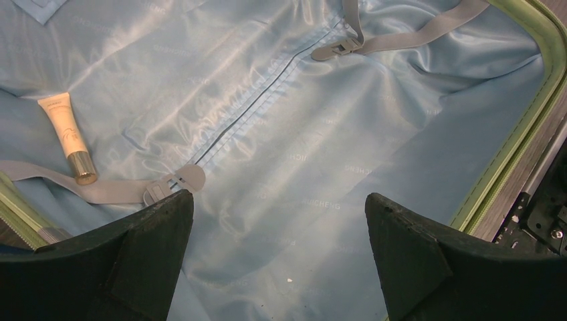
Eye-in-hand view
To place the grey strap at (x=453, y=18) at the tube at (x=55, y=103), the robot would have to move it horizontally to the left in the image.
the on-screen vertical direction for getting the grey strap at (x=453, y=18) to the tube at (x=55, y=103) is down
